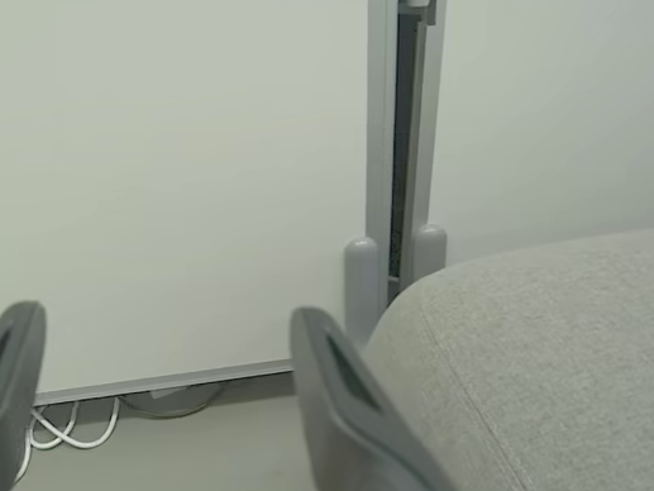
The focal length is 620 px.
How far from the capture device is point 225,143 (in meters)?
0.666

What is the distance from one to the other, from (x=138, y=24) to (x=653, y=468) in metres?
0.534

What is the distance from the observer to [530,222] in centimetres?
81.9

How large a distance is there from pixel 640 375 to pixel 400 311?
174 mm

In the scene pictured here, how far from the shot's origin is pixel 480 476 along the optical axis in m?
0.336

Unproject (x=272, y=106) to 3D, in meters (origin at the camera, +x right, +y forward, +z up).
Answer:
(-0.059, 0.663, 0.145)

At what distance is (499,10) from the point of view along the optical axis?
0.688 meters

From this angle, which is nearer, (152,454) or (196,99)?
(196,99)

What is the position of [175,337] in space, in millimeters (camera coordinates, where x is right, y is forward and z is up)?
(-189, 758, -115)

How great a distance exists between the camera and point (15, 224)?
0.638 meters

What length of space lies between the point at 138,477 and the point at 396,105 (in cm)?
53.3

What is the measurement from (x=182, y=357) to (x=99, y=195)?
0.245 metres

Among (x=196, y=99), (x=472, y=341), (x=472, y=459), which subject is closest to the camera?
(x=472, y=459)

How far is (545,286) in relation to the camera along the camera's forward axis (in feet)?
1.453

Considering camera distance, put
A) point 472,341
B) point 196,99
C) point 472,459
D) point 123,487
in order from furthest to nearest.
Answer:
point 123,487
point 196,99
point 472,341
point 472,459

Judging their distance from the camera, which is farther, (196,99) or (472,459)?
(196,99)

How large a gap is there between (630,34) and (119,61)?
1.733ft

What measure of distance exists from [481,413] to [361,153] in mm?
403

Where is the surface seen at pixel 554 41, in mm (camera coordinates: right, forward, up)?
(226, 719, 209)

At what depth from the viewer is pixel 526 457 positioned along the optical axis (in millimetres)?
326

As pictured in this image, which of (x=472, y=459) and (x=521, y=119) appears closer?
(x=472, y=459)

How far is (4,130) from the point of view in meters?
0.594

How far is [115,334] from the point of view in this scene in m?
0.734
